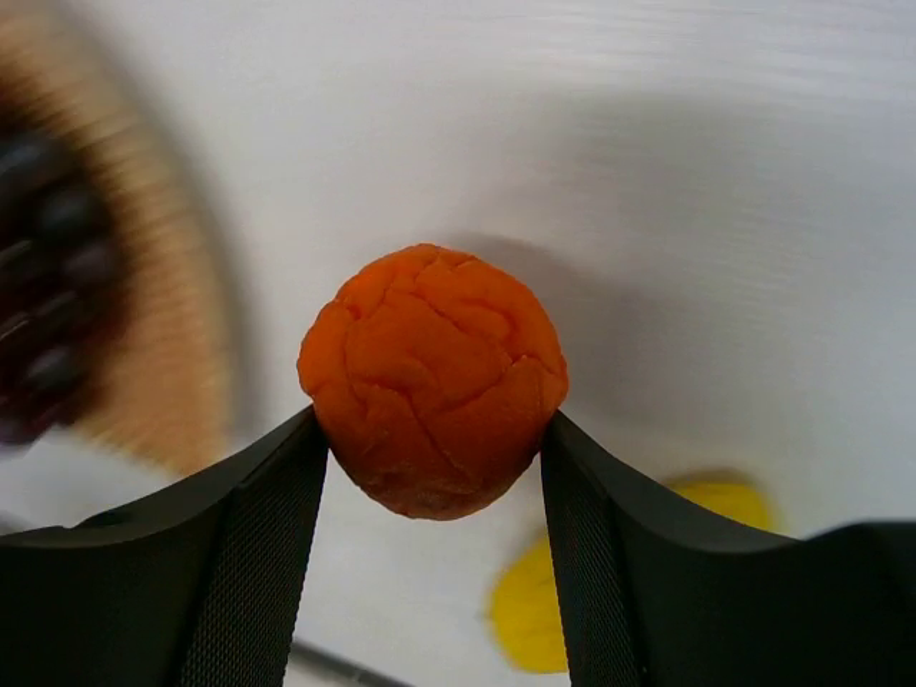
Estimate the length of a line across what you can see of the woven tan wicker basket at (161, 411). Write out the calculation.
Actual size ≈ 17.7 cm
Edges: (74, 38), (174, 471)
Size in pixels = √((174 - 74)² + (471 - 38)²) = 444 px
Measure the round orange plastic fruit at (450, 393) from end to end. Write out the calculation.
Actual size ≈ 5.8 cm
Edges: (339, 292), (528, 465)
Size in pixels = √((528 - 339)² + (465 - 292)²) = 256 px
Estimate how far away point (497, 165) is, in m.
0.182
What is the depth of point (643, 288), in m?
0.184
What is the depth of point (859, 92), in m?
0.140
